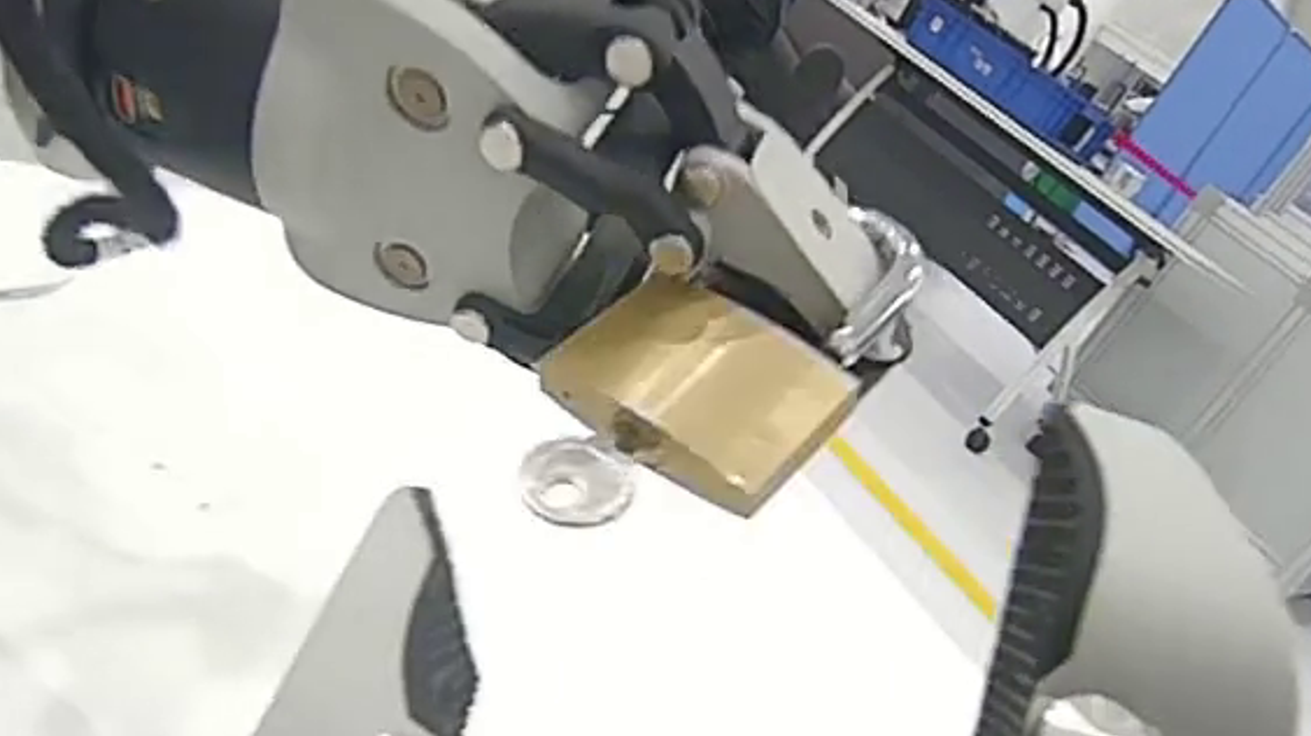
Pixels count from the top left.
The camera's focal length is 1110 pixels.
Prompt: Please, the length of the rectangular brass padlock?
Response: 0.049 m.

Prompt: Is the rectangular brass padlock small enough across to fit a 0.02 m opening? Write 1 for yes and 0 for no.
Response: 0

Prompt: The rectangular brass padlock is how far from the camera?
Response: 0.197 m.

